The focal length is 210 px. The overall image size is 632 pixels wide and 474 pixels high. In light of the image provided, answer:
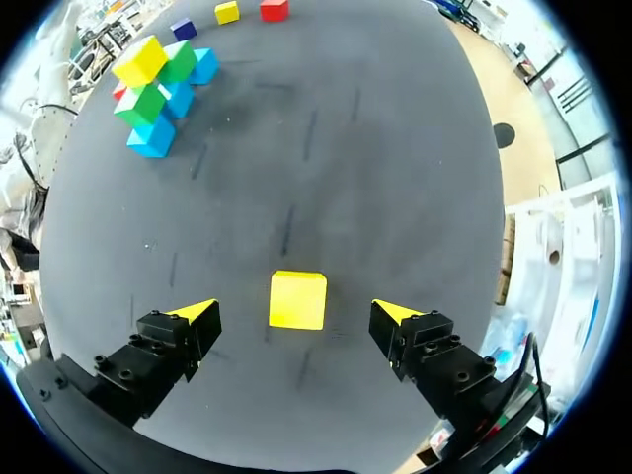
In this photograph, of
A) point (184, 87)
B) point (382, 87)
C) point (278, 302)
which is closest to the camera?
point (278, 302)

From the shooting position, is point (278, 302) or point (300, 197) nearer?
point (278, 302)

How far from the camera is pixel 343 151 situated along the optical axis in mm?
147

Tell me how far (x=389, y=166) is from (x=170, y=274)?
190 millimetres

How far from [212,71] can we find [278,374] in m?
0.283

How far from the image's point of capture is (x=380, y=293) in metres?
0.135

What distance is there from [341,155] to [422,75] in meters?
0.160

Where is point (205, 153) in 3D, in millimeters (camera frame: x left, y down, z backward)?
(78, -62, -148)

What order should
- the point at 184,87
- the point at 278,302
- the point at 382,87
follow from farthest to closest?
1. the point at 382,87
2. the point at 184,87
3. the point at 278,302

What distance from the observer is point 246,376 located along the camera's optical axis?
0.424 feet

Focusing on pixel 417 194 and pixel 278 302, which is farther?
pixel 417 194

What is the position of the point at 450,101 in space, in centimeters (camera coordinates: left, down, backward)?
(-16.3, -14.2, -15.3)

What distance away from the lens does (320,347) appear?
0.132 metres

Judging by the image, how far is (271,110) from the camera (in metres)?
0.152

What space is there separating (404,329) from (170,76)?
236mm

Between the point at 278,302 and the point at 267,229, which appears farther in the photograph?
the point at 267,229

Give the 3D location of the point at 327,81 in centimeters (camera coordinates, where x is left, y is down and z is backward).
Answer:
(-2.2, -13.6, -15.5)

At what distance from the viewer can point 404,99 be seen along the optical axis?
0.153 meters

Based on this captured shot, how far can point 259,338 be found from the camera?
13.3cm

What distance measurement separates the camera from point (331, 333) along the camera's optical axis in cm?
13.3

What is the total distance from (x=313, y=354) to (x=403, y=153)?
0.168 metres

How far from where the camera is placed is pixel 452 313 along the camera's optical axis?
0.132 m

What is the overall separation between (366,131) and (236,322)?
0.576 feet
